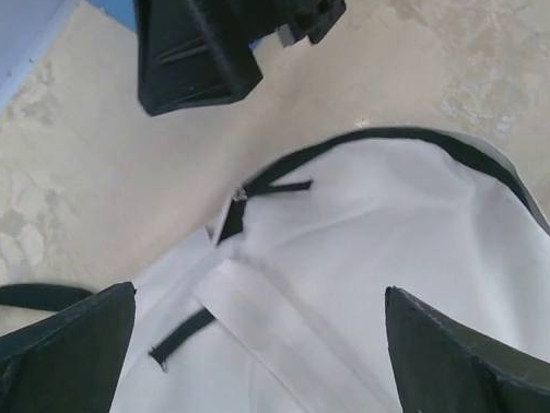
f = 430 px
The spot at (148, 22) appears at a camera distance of 0.19 meters.
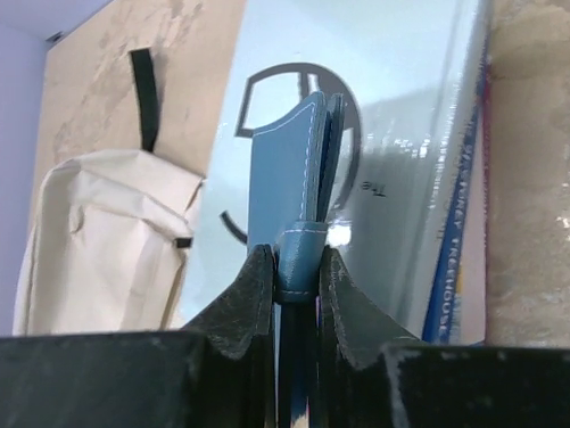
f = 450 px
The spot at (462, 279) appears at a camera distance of 0.22 meters.
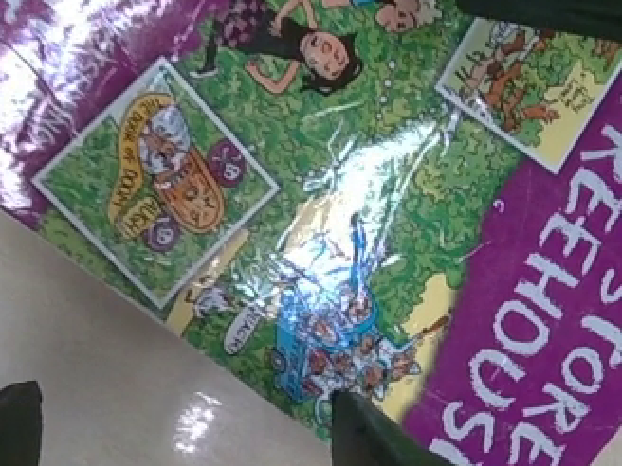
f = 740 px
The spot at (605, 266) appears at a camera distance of 0.19 meters.
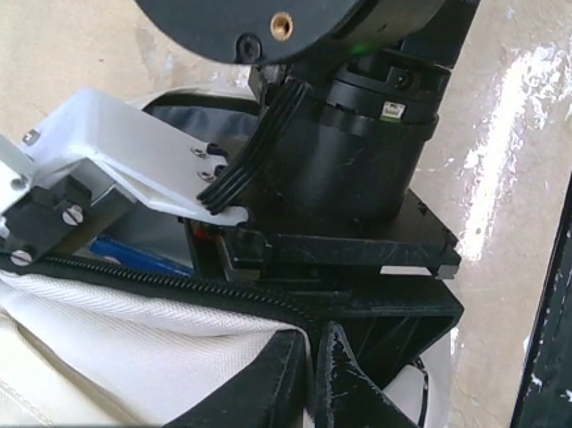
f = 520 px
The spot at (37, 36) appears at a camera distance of 0.42 meters.
